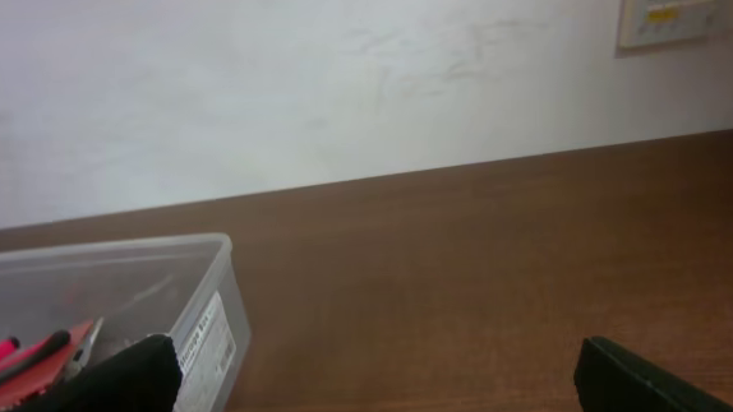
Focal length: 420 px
(1) Report the depth value at the surface at x=324, y=342.
Solution: 13.9 inches
(2) What distance separates the surface at x=119, y=12 from the camera?
Solution: 20.8 inches
(3) farther from camera: the surface at x=708, y=347 than the surface at x=287, y=259? (Y/N)
Solution: N
(4) Give the depth of the surface at x=304, y=47 relative to the camera.
Solution: 21.4 inches
(5) Depth of the surface at x=201, y=59 from the viewer?
Solution: 21.8 inches
